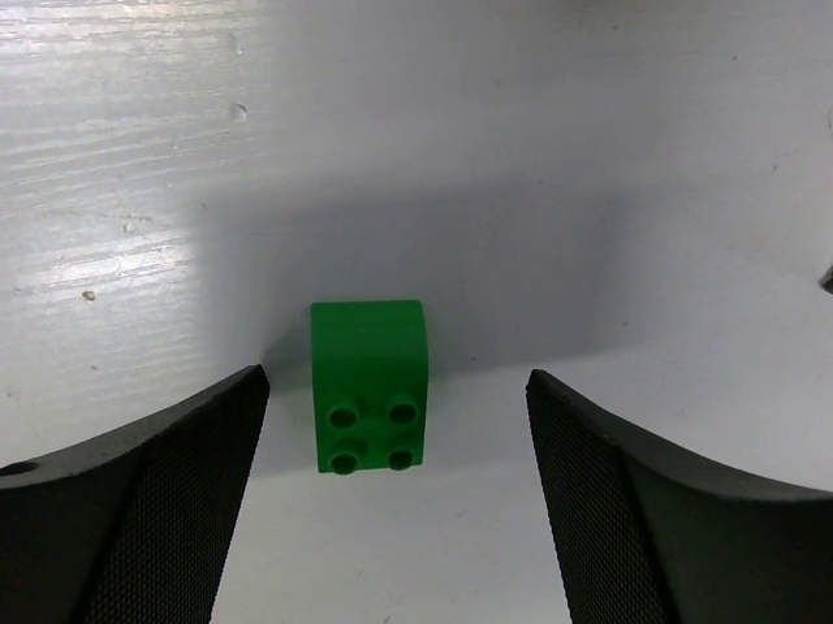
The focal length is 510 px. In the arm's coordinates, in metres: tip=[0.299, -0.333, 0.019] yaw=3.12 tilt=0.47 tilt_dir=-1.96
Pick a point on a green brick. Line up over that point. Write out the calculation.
Green brick: pixel (367, 355)
Spot straight below the gripper: (394, 375)
Offset right in the picture: about -0.008 m
Offset up in the picture: about 0.015 m
Picture right, in the arm's axes = (cos(yaw), sin(yaw)) = (cos(3.12), sin(3.12)) = (-1.000, 0.022)
Picture up, in the arm's axes = (-sin(yaw), cos(yaw)) = (-0.022, -1.000)
Move = offset right * picture right + offset up * picture up = -0.008 * (-1.000, 0.022) + 0.015 * (-0.022, -1.000) = (0.008, -0.015) m
Goal = tip + move = (0.299, -0.333) + (0.008, -0.015) = (0.307, -0.348) m
Length of the move = sqrt(0.008^2 + (-0.015)^2) = 0.017 m
Already lined up (within 0.02 m)? 0.017 < 0.02, so yes
